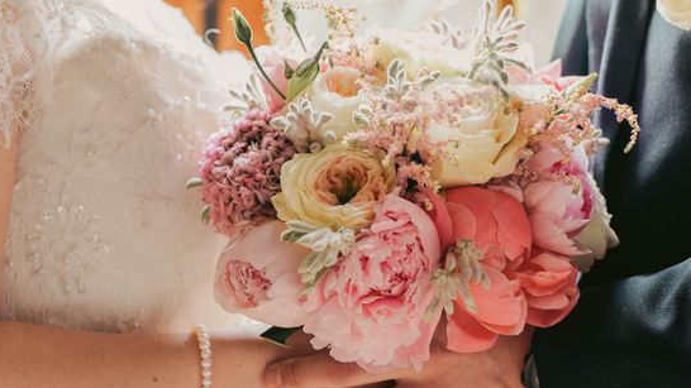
How big is the coral peony at (499, 254) along its longest side in inches?
3.6 inches.
How long does the pink peony at (380, 292) measure from end to end in inches?
3.6 inches.
how far apart the coral peony at (499, 254) and the pink peony at (380, 292)
(in inches)
3.0 inches.
